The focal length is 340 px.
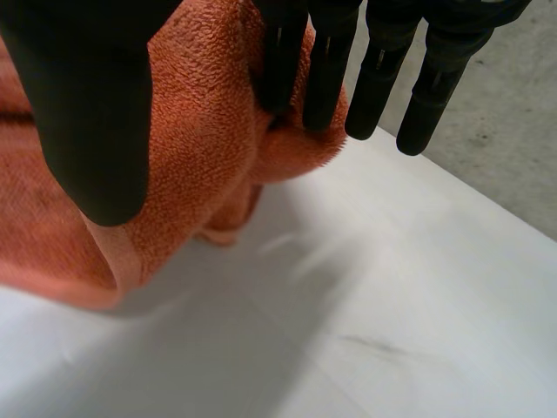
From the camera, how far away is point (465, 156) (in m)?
0.580

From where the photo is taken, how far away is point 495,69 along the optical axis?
52.8 centimetres

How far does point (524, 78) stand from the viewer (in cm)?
51.2

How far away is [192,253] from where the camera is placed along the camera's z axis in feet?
0.996

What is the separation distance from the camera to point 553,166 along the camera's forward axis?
51.7 centimetres

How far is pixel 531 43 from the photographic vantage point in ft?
1.635

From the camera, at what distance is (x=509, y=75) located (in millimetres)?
520

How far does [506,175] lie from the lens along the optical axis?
55.3cm
